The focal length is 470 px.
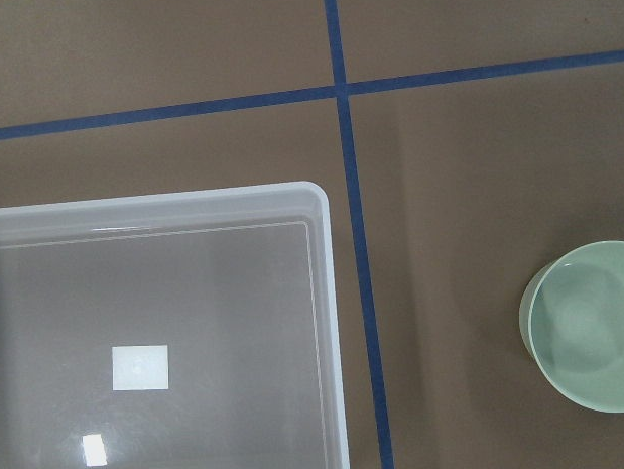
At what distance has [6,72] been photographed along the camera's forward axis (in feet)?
1.27

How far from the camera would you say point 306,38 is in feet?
1.26

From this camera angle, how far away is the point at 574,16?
38.3cm

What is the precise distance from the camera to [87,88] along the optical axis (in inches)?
15.21

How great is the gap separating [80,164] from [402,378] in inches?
12.32

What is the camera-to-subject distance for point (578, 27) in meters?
0.38

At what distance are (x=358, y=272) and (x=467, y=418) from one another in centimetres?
14.3

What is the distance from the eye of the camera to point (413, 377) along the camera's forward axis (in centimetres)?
37.1

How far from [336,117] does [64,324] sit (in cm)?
27.6

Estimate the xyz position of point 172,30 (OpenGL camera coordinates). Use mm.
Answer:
(-115, 168, -387)

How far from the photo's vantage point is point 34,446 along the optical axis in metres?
0.37

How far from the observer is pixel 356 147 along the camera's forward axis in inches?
14.99

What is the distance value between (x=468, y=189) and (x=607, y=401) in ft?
0.61

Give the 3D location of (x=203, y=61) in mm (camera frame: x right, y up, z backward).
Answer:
(-89, 142, -386)

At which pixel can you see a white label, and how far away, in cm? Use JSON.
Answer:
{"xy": [140, 368], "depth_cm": 37.3}
